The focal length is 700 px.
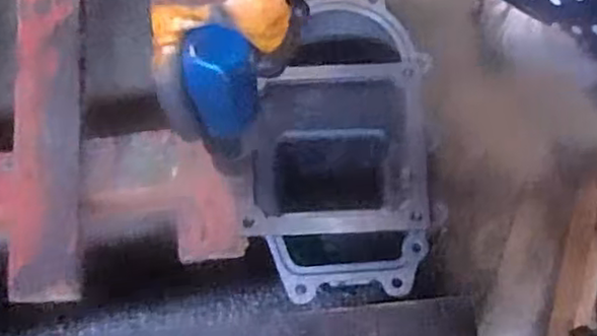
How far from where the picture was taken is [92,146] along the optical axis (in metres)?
0.652

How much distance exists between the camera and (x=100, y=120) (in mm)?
799

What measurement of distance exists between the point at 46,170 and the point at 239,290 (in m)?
0.216

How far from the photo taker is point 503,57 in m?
0.730

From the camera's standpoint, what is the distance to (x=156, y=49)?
399 mm

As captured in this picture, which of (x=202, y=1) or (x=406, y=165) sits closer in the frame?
(x=202, y=1)

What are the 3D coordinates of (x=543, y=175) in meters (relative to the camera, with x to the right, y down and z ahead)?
(0.257, 0.008, 0.720)

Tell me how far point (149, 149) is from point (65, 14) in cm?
15.2

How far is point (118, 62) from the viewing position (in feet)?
2.653

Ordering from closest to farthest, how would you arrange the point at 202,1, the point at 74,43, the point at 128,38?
the point at 202,1
the point at 74,43
the point at 128,38

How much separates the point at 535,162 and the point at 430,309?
24.1cm

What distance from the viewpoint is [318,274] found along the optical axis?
58.9 cm

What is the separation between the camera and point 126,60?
811 mm

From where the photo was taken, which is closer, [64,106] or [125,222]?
[64,106]

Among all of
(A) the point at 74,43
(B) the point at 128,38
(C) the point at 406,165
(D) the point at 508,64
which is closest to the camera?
(C) the point at 406,165

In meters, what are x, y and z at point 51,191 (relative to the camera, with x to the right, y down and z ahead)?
(-0.217, 0.020, 0.643)

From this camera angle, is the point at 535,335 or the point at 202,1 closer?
the point at 202,1

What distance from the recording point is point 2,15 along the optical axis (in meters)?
0.867

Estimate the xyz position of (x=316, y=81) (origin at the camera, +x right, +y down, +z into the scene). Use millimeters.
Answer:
(16, -75, 613)

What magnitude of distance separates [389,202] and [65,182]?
0.289 meters

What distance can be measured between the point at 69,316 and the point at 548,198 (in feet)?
1.634

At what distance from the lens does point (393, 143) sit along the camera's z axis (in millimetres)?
606
